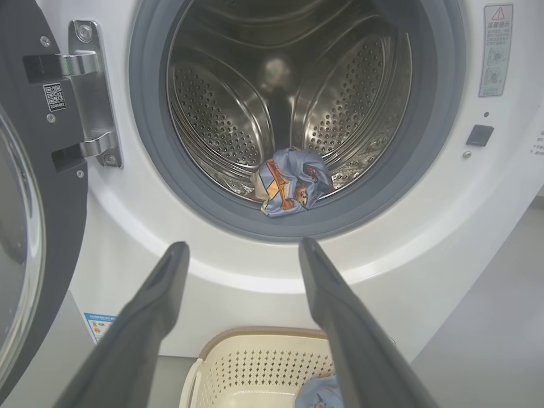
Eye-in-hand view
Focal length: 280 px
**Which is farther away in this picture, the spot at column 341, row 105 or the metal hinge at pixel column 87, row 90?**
The spot at column 341, row 105

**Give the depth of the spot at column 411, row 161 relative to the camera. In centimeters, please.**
32.7 centimeters

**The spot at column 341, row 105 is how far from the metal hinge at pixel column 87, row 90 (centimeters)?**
52.3 centimeters

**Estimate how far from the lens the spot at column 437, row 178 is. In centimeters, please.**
34.2 centimeters

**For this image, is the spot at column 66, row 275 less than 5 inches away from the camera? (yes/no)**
No

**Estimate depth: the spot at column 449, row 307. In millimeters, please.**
437 millimeters

